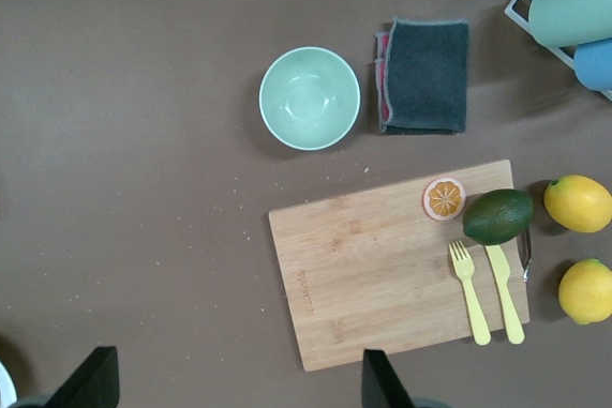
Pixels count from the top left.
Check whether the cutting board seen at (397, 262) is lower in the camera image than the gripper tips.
no
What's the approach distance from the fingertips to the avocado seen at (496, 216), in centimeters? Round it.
approximately 33 cm
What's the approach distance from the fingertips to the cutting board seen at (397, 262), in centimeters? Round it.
approximately 40 cm
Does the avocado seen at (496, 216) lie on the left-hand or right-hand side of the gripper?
right
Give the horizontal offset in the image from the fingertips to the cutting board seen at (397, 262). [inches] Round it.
7 in to the right
